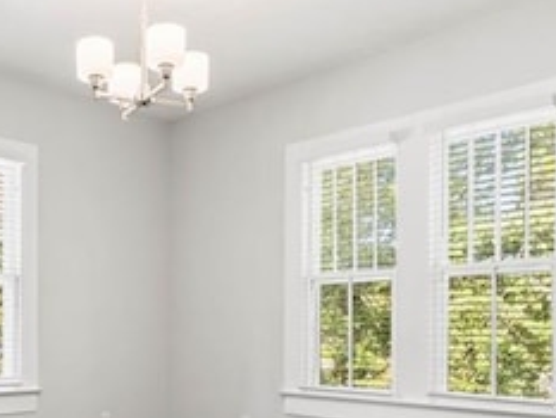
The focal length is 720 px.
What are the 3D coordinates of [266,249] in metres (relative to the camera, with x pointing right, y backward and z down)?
(-0.11, -5.65, 0.32)

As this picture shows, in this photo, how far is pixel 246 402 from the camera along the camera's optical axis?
555 cm

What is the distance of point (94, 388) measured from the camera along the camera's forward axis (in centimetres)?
543

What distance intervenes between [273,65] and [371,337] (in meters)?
2.00

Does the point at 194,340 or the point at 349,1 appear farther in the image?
the point at 194,340

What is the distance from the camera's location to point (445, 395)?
4646mm

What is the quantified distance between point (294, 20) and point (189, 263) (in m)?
2.29

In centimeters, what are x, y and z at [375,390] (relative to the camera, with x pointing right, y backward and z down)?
(64, -495, 123)

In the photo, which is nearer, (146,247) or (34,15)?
(34,15)

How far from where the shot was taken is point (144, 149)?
20.2 feet

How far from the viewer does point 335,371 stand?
520cm

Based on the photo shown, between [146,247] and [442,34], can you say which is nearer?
[442,34]

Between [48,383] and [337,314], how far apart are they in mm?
2188

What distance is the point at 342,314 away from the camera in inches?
206

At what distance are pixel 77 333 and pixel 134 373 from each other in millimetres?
691

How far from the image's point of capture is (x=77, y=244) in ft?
18.0

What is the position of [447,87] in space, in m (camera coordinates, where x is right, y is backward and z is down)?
(0.98, -4.90, -0.70)

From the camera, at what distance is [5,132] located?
509 centimetres

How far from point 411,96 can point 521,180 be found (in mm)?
906

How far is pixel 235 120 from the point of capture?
19.7 feet

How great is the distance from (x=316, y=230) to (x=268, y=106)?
1.06 meters
